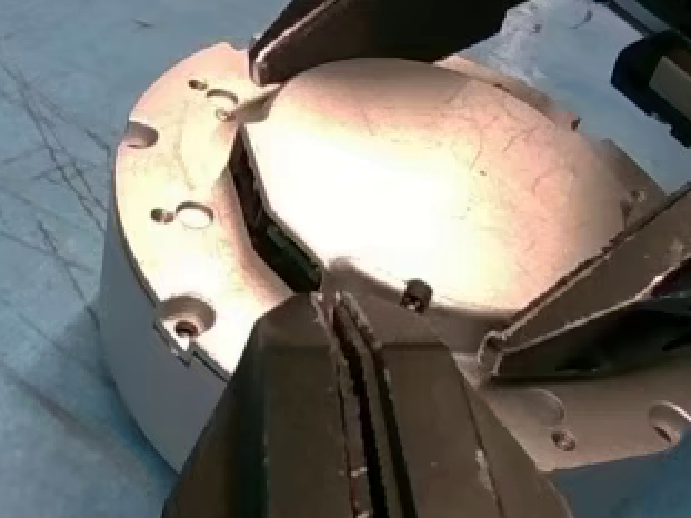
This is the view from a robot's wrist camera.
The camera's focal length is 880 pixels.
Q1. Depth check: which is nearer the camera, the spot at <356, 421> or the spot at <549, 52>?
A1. The spot at <356, 421>, I think.

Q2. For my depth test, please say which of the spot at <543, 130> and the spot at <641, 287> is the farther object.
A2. That would be the spot at <543, 130>.

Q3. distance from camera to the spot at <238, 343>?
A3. Maybe 10.7 centimetres.

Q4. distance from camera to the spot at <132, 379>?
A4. Approximately 11.9 centimetres.

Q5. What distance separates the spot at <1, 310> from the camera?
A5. Looks like 13.8 centimetres.

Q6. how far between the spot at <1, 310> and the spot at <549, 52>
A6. Estimated: 20.7 centimetres.

